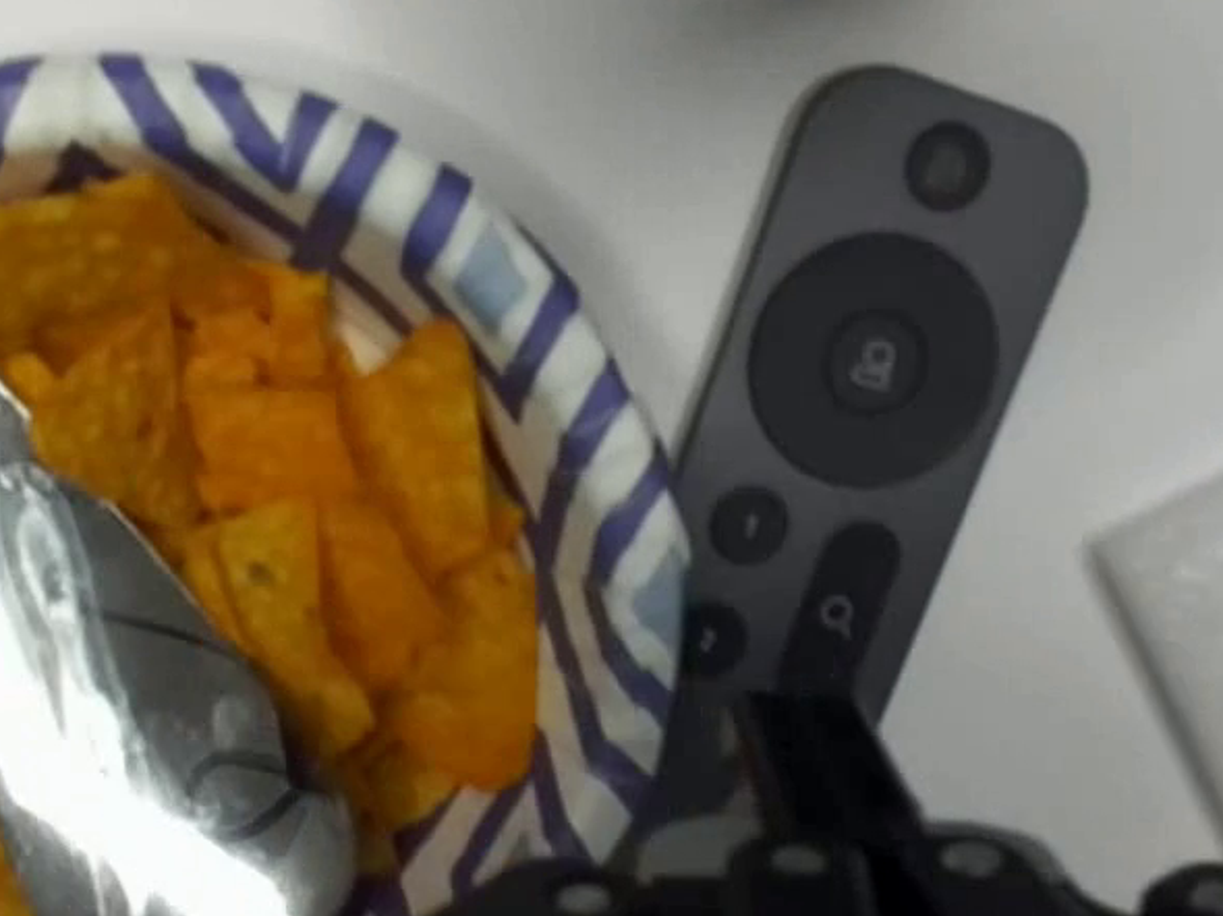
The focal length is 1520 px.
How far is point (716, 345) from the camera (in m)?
0.24
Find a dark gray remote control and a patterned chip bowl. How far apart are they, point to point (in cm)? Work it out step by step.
Dark gray remote control: pixel (921, 216), depth: about 23.0 cm
Patterned chip bowl: pixel (303, 181), depth: about 19.9 cm
Offset in the image plane: about 8.9 cm
Depth offset = 23.0 - 19.9 = 3.1 cm
Total distance = sqrt(offset in the image plane^2 + depth offset^2) = sqrt(8.9^2 + 3.1^2) = 9.4 cm
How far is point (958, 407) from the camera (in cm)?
23.7
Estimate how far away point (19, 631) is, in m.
0.22
